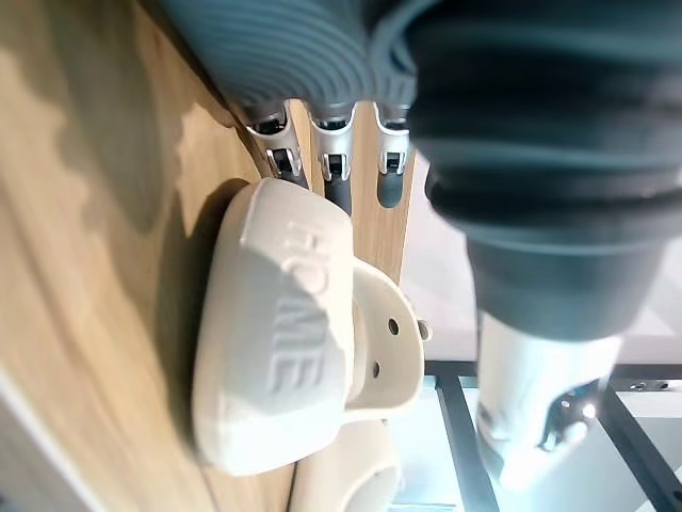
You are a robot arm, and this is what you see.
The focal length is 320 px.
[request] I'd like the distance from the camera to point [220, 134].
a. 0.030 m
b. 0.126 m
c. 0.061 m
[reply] c.
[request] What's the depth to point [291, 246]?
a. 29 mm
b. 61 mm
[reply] b.
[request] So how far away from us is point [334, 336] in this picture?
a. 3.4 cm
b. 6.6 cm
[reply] b.
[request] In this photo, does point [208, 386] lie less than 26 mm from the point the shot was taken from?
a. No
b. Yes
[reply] a.
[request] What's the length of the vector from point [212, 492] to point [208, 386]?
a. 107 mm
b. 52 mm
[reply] b.
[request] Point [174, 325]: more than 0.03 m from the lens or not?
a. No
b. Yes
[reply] b.
